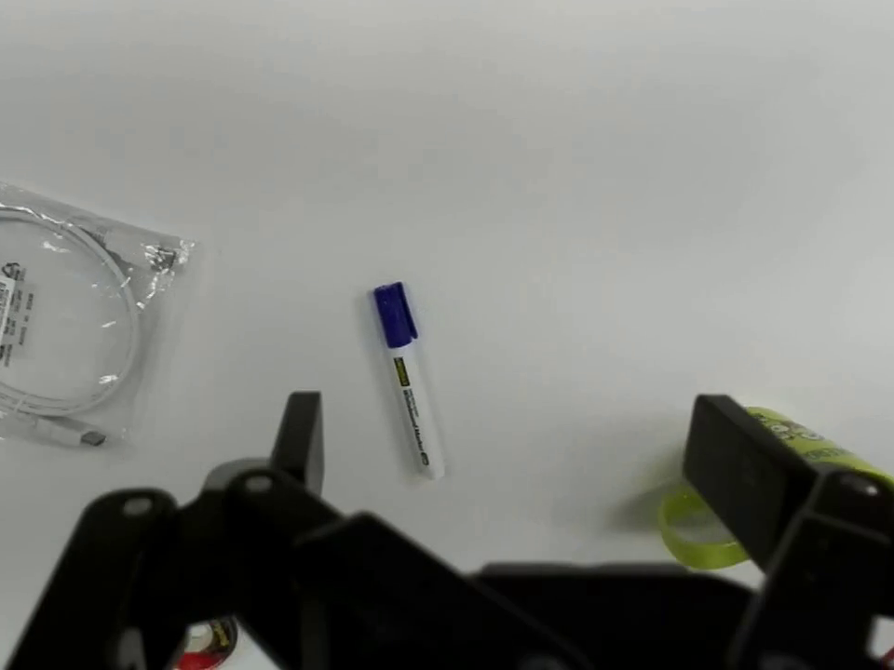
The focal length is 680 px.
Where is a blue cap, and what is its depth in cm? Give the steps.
Position in the image: (400, 333)
Edges: (386, 284), (404, 345)
Size in the image = √((404 - 386)² + (345 - 284)²) = 64 px
True size ≈ 3.9 cm
Depth = focal length · true size / size in the image = 680 · 3.9 / 64 = 41.4 cm
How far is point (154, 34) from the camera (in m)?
0.38
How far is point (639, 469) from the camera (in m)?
0.46
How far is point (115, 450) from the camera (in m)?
0.44
